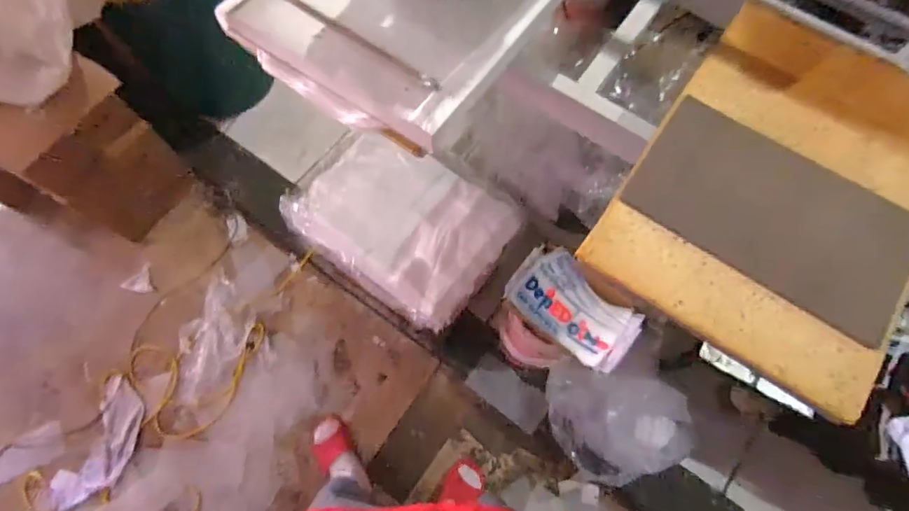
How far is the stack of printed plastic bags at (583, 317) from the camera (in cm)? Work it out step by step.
Edges: (519, 265), (627, 352)
Actual span ≈ 30.1 cm
Span in pixels = √((627 − 519)² + (352 − 265)²) = 139 px
Focal length ≈ 460 px
Distance = focal length × actual span ÷ span in pixels = 460 × 30.1 ÷ 139 = 99.6 cm
